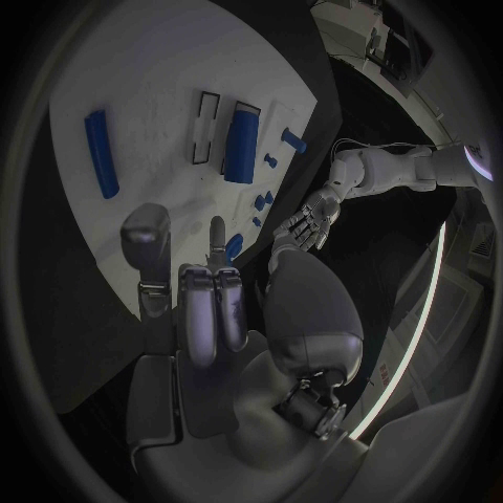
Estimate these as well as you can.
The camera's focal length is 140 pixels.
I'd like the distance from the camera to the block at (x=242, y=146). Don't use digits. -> thirteen centimetres
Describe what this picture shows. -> A fisheye view past a metallic robot hand shows a white table with several blue objects on it, with another robot arm and hand off to the right.
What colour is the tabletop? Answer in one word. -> White
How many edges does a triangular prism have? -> A triangular prism has nine edges.
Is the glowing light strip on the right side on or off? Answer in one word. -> On
